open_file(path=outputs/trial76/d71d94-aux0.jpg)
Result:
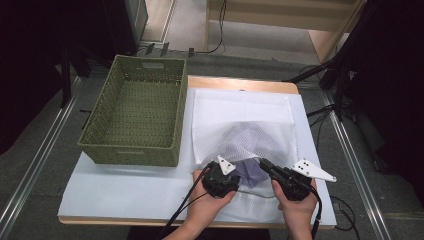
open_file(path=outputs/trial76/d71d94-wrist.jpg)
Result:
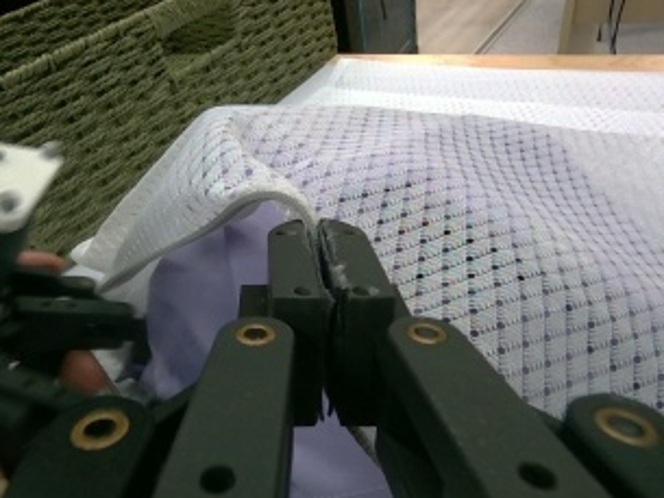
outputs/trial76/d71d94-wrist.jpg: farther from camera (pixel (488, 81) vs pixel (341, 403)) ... Pixel (488, 81)
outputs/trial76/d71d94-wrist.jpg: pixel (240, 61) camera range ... 39.0cm
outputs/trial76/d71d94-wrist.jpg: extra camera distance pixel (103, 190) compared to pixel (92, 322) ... 13.7cm
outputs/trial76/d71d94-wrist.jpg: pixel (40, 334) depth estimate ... 16.8cm
